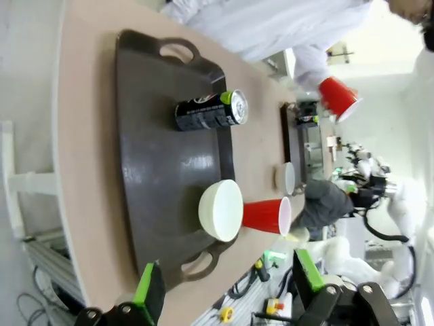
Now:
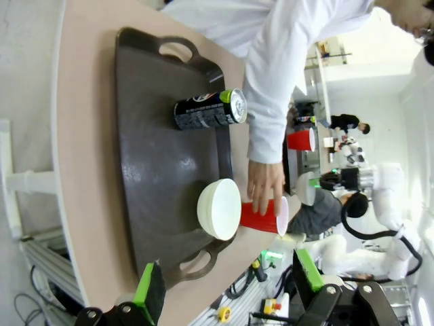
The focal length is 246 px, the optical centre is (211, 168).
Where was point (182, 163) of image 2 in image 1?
[183, 164]
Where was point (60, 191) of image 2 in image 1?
[61, 193]
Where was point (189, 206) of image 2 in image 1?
[190, 207]
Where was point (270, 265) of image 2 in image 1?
[273, 265]
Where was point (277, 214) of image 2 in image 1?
[279, 215]
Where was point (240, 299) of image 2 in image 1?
[242, 299]
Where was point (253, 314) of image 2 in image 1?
[255, 314]
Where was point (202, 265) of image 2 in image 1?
[204, 266]
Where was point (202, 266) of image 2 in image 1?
[204, 267]
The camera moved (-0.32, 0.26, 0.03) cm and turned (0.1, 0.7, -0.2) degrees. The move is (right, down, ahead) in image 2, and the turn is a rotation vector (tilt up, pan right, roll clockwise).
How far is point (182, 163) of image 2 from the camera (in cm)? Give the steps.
In image 1: (183, 164)
Lens distortion: small
Without the rotation = (183, 164) rotated by (-0.1, -0.7, 0.2) degrees = (180, 164)
Disparity in x = 180 - 182 = -2 px, too small to triangulate
Estimated depth ~ 43.3 cm
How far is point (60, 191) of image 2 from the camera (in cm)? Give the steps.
In image 1: (61, 193)
Lens distortion: too large to triangulate
Estimated depth ~ 25.1 cm
